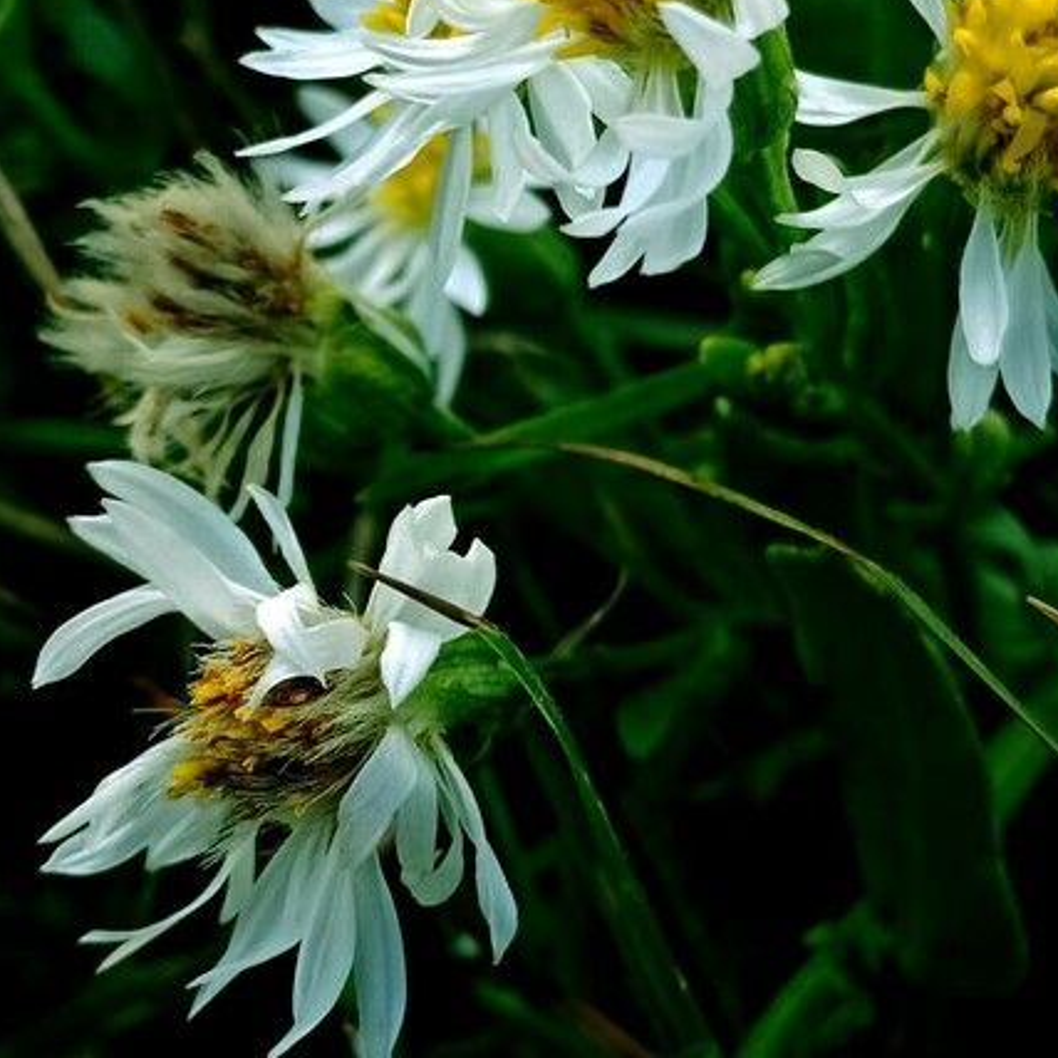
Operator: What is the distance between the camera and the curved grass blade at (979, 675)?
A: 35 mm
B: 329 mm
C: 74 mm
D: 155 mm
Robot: D: 155 mm
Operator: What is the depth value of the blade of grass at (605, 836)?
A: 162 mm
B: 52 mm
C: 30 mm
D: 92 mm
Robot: A: 162 mm
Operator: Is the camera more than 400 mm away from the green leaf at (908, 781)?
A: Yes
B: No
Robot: B: No
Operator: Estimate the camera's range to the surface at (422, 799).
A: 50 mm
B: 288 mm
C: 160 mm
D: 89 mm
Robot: C: 160 mm
